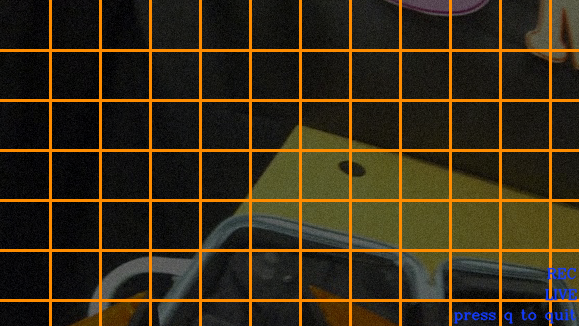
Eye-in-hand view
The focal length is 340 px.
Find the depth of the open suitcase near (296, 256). About 0.328 metres
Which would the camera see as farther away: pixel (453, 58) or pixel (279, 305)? Pixel (453, 58)
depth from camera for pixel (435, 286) About 0.284 metres
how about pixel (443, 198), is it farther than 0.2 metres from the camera Yes
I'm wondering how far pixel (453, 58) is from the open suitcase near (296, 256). About 0.507 metres
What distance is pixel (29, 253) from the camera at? About 0.475 metres
